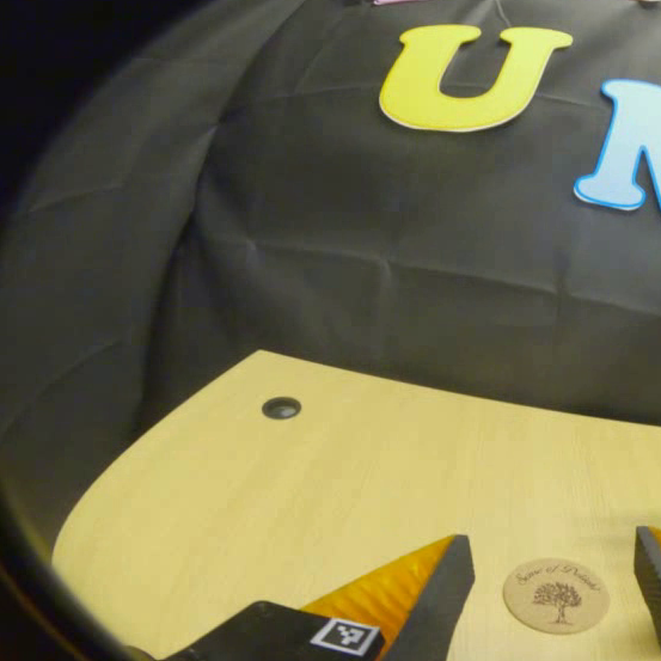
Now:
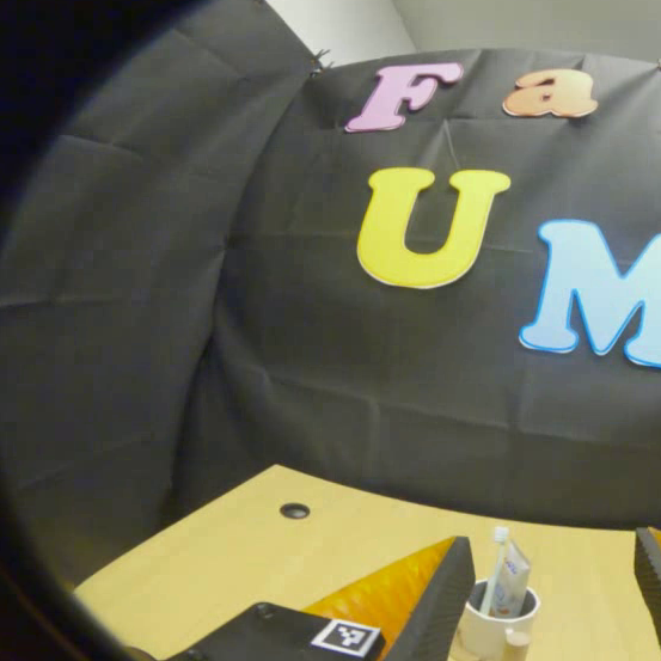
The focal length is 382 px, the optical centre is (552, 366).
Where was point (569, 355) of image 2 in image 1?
[633, 214]
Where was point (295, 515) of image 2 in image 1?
[283, 414]
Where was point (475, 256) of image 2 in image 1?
[526, 101]
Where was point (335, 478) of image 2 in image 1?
[332, 361]
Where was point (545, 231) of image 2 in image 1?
[610, 87]
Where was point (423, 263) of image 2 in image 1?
[462, 106]
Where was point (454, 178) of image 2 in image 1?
[506, 33]
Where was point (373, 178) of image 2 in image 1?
[405, 35]
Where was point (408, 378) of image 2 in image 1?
[433, 235]
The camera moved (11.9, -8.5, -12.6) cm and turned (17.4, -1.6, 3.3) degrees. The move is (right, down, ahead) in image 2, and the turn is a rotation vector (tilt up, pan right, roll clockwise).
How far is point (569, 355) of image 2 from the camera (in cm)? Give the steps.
Match in image 1: (633, 214)
Lens distortion: too large to triangulate
Depth by eye ≈ 84.0 cm
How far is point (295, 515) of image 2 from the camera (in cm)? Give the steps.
Match in image 1: (283, 414)
Lens distortion: too large to triangulate
Depth by eye ≈ 53.6 cm
